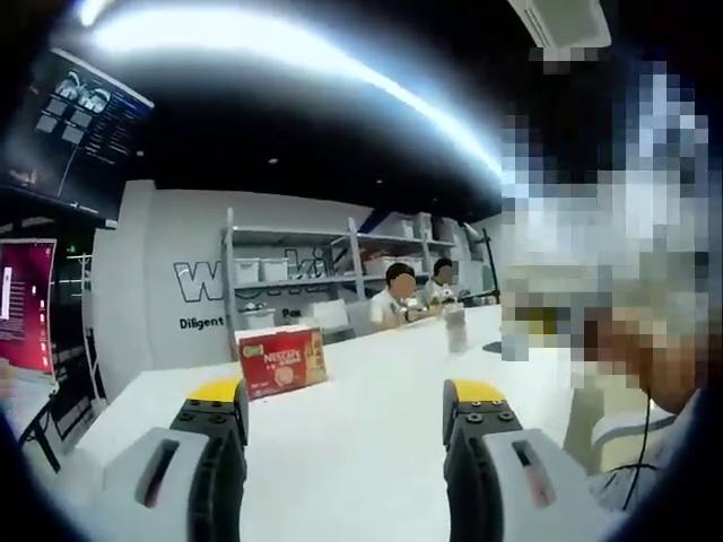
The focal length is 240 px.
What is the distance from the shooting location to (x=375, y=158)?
106.29 inches

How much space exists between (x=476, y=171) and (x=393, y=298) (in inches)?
107.23

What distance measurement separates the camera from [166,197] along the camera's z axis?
208.9 centimetres

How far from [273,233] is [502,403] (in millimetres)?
2598

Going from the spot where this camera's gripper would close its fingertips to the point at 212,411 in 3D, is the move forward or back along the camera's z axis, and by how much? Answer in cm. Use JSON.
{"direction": "back", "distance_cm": 5.4}

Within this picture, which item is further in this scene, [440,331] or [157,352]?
[157,352]

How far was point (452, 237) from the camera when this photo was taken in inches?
188.79

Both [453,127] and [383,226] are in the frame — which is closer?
[453,127]

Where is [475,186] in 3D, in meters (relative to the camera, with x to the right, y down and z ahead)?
(2.124, -1.537, 3.656)

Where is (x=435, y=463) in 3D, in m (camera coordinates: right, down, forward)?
(0.105, 0.247, 0.225)

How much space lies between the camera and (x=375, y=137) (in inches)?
91.20

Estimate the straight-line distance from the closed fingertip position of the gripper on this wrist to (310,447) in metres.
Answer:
0.30

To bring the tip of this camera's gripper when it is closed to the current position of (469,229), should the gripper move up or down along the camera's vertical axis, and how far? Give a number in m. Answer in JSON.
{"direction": "up", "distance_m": 0.469}

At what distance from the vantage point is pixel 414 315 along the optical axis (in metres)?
1.57

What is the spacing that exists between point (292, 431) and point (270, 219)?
2.94m

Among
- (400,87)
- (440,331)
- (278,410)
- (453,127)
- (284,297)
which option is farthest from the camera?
(284,297)

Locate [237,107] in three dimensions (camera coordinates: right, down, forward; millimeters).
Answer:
(-1006, -1429, 1510)

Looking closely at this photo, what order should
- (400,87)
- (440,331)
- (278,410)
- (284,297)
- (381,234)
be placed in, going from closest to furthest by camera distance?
(278,410)
(440,331)
(400,87)
(284,297)
(381,234)

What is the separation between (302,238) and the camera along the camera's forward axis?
2.83 metres

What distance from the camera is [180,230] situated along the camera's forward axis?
2187mm

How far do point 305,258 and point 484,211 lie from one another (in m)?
4.11

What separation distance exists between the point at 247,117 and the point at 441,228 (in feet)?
13.99

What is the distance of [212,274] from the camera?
7.847 ft

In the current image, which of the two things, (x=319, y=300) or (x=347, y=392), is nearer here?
(x=347, y=392)

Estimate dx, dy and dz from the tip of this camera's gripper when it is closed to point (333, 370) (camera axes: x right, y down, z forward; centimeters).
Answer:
(-7.0, 28.4, 65.6)

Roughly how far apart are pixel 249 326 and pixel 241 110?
6.486 ft

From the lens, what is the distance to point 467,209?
4.60m
